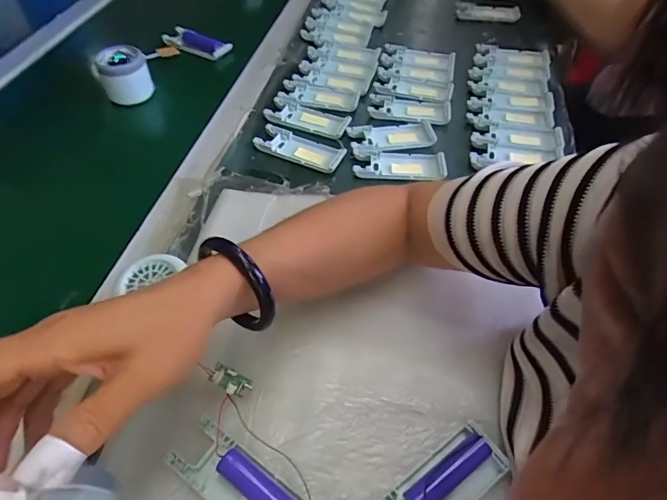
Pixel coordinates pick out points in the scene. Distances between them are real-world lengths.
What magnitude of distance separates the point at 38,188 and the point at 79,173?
9.2 centimetres

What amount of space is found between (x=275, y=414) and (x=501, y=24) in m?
0.710

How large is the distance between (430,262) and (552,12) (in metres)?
0.596

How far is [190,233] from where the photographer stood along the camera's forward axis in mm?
421

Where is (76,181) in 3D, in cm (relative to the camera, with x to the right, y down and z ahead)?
(-50.3, -13.5, 85.2)

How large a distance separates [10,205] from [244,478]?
841 mm

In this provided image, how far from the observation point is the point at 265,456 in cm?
30.2

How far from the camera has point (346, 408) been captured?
0.326m

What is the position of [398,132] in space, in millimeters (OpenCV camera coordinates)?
(81, -147, 543)

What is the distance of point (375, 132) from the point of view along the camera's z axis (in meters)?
0.535

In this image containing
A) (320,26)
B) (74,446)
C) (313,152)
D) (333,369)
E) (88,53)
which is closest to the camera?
(74,446)

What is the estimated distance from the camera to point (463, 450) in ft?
0.972

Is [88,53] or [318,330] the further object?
[88,53]

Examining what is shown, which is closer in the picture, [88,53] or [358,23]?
[358,23]

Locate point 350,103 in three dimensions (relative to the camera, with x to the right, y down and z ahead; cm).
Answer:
(2.3, -19.3, 57.4)

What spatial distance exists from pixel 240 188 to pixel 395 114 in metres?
0.229

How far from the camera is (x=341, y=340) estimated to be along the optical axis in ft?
1.147

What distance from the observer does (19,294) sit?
91.6 centimetres

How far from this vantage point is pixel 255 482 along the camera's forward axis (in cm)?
28.0

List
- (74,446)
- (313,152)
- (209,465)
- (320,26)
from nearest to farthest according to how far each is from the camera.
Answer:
1. (74,446)
2. (209,465)
3. (313,152)
4. (320,26)

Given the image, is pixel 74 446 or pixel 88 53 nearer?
pixel 74 446

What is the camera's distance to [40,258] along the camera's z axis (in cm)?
92.0

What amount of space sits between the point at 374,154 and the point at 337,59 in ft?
0.713
